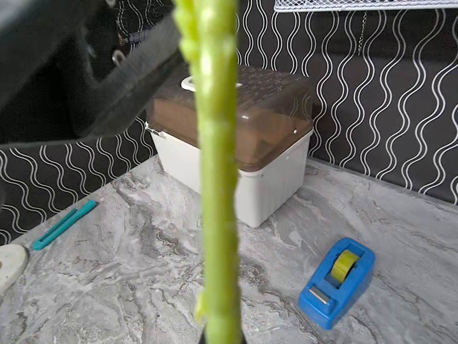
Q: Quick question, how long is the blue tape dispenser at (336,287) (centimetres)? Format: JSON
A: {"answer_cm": 12.5}
